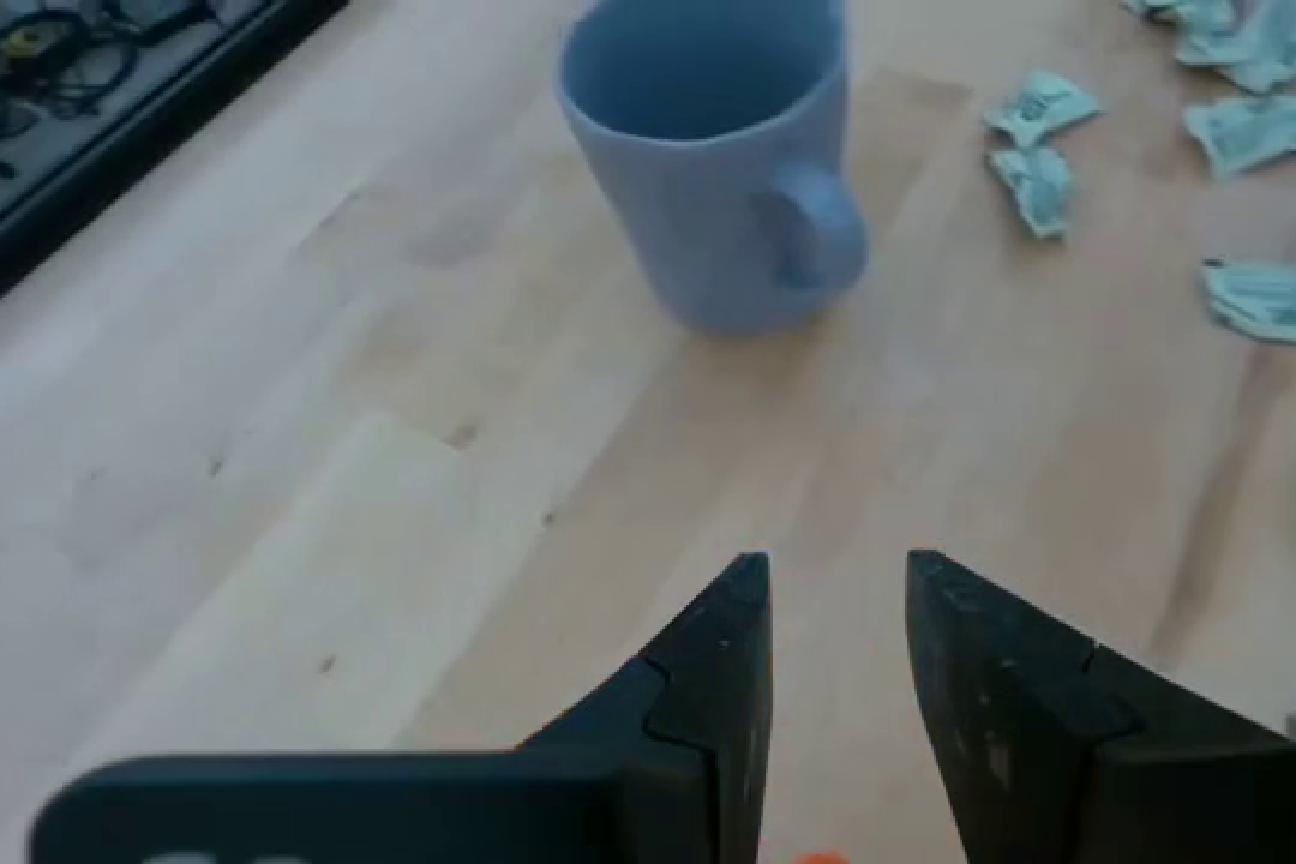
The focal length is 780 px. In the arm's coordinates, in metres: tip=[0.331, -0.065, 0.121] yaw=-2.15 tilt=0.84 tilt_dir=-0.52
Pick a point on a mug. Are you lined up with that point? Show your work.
Mug: pixel (702, 82)
Where the gripper would land if it went straight down: (822, 720)
Offset right in the image: about -0.036 m
Offset up in the image: about 0.206 m
Image right, in the arm's axes = (cos(yaw), sin(yaw)) = (cos(-2.15), sin(-2.15)) = (-0.547, -0.837)
Image up, in the arm's axes = (-sin(yaw), cos(yaw)) = (0.837, -0.547)
Move = offset right * image right + offset up * image up = -0.036 * (-0.547, -0.837) + 0.206 * (0.837, -0.547) = (0.192, -0.083) m
Target = tip + move = (0.331, -0.065) + (0.192, -0.083) = (0.523, -0.148) m
Distance to move = sqrt(0.192^2 + (-0.083)^2) = 0.209 m
Lined up (within 0.02 m)? 0.209 >= 0.02, so no
